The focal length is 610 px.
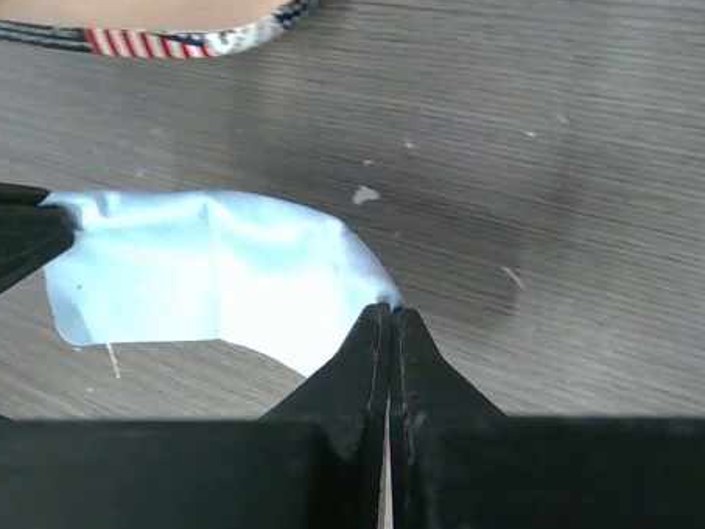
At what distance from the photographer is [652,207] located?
188 mm

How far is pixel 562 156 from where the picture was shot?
0.649 ft

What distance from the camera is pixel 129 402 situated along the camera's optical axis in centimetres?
33.0

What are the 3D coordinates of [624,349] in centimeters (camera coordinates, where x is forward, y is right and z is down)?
(20.2, 9.3, 2.9)

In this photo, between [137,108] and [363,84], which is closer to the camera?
[363,84]

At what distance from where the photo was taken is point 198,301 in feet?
0.598

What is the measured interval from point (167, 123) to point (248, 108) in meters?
0.045

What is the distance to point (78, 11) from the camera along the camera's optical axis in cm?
25.7

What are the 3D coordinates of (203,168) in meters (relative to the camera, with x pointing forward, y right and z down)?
(0.271, -0.065, -0.042)

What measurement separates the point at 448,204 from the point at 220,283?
0.089 meters

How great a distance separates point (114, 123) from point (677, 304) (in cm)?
25.0

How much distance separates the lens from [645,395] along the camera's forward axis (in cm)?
20.3

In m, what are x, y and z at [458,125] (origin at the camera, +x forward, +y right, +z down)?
(0.212, 0.037, -0.049)

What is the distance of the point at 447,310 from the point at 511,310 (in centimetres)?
2.5

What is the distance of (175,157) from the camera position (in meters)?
0.277

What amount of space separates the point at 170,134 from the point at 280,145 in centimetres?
5.9

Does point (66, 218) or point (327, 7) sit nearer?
point (66, 218)

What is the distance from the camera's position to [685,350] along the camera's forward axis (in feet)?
0.633

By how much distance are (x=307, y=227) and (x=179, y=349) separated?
0.167m

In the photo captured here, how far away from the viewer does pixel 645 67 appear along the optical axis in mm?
180

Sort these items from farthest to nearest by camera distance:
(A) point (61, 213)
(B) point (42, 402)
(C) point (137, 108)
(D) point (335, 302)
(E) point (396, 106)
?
(B) point (42, 402) → (C) point (137, 108) → (E) point (396, 106) → (A) point (61, 213) → (D) point (335, 302)

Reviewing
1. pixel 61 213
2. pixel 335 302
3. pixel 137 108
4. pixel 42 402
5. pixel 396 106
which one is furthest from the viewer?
pixel 42 402

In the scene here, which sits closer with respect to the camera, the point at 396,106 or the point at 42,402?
the point at 396,106
